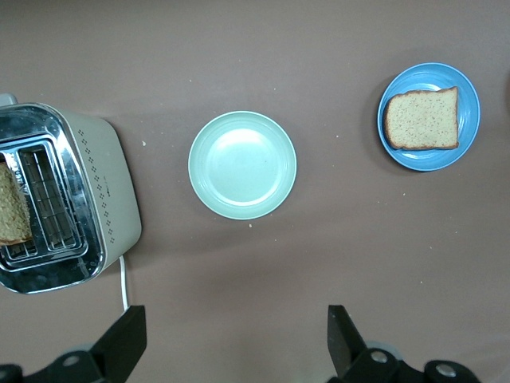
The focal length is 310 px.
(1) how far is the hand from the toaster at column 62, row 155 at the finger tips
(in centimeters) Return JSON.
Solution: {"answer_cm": 35.2}
